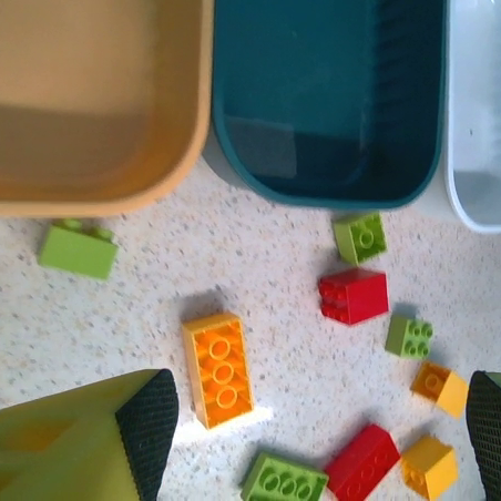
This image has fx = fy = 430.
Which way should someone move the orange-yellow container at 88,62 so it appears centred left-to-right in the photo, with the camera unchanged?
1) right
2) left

1)

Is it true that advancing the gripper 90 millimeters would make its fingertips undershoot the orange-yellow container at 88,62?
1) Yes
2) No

1)

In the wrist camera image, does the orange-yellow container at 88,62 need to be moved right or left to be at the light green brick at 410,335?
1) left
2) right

2)

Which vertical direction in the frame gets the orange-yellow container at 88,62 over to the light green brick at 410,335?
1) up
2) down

2)

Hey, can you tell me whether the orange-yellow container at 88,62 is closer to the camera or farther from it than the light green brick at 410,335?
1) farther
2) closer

2)

